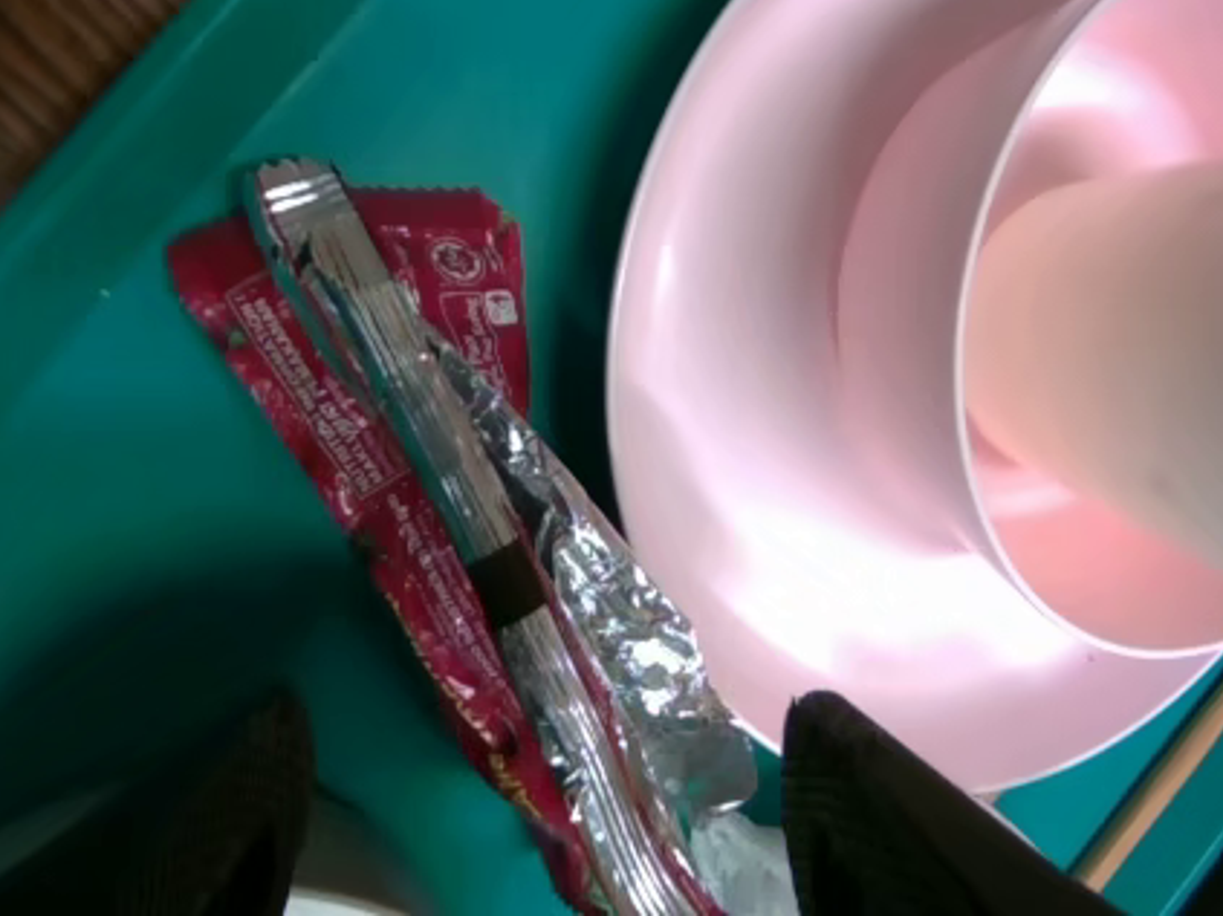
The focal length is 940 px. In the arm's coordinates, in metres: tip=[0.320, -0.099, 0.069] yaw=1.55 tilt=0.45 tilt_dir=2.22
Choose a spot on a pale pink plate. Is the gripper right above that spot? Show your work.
Pale pink plate: pixel (782, 512)
Going straight down, the gripper lands at: (431, 568)
Offset right in the image ≈ 0.073 m
Offset up in the image ≈ -0.004 m
Image right, in the arm's axes = (cos(yaw), sin(yaw)) = (cos(1.55), sin(1.55)) = (0.021, 1.000)
Image up, in the arm's axes = (-sin(yaw), cos(yaw)) = (-1.000, 0.021)
Move = offset right × image right + offset up × image up = 0.073 × (0.021, 1.000) + (-0.004) × (-1.000, 0.021) = (0.006, 0.073) m
Target = tip + move = (0.320, -0.099) + (0.006, 0.073) = (0.326, -0.026) m
Distance to move = √(0.006² + 0.073²) = 0.073 m
Lined up (within 0.02 m)? 0.073 ≥ 0.02, so no
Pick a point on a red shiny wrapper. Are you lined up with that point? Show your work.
Red shiny wrapper: pixel (406, 455)
Going straight down, the gripper lands at: (431, 568)
Offset right in the image ≈ -0.003 m
Offset up in the image ≈ 0.017 m
Image right, in the arm's axes = (cos(yaw), sin(yaw)) = (cos(1.55), sin(1.55)) = (0.021, 1.000)
Image up, in the arm's axes = (-sin(yaw), cos(yaw)) = (-1.000, 0.021)
Move = offset right × image right + offset up × image up = -0.003 × (0.021, 1.000) + 0.017 × (-1.000, 0.021) = (-0.017, -0.003) m
Target = tip + move = (0.320, -0.099) + (-0.017, -0.003) = (0.303, -0.102) m
Distance to move = √((-0.017)² + (-0.003)²) = 0.017 m
Lined up (within 0.02 m)? 0.017 < 0.02, so yes
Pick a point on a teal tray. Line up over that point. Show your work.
Teal tray: pixel (59, 455)
Going straight down, the gripper lands at: (431, 568)
Offset right in the image ≈ -0.052 m
Offset up in the image ≈ 0.014 m
Image right, in the arm's axes = (cos(yaw), sin(yaw)) = (cos(1.55), sin(1.55)) = (0.021, 1.000)
Image up, in the arm's axes = (-sin(yaw), cos(yaw)) = (-1.000, 0.021)
Move = offset right × image right + offset up × image up = -0.052 × (0.021, 1.000) + 0.014 × (-1.000, 0.021) = (-0.015, -0.052) m
Target = tip + move = (0.320, -0.099) + (-0.015, -0.052) = (0.305, -0.151) m
Distance to move = √((-0.015)² + (-0.052)²) = 0.054 m
Lined up to begin with (within 0.02 m)? 0.054 ≥ 0.02, so no
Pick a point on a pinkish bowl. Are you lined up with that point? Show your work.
Pinkish bowl: pixel (917, 287)
Going straight down, the gripper lands at: (431, 568)
Offset right in the image ≈ 0.075 m
Offset up in the image ≈ 0.042 m
Image right, in the arm's axes = (cos(yaw), sin(yaw)) = (cos(1.55), sin(1.55)) = (0.021, 1.000)
Image up, in the arm's axes = (-sin(yaw), cos(yaw)) = (-1.000, 0.021)
Move = offset right × image right + offset up × image up = 0.075 × (0.021, 1.000) + 0.042 × (-1.000, 0.021) = (-0.040, 0.076) m
Target = tip + move = (0.320, -0.099) + (-0.040, 0.076) = (0.280, -0.023) m
Distance to move = √((-0.040)² + 0.076²) = 0.086 m
Lined up (within 0.02 m)? 0.086 ≥ 0.02, so no
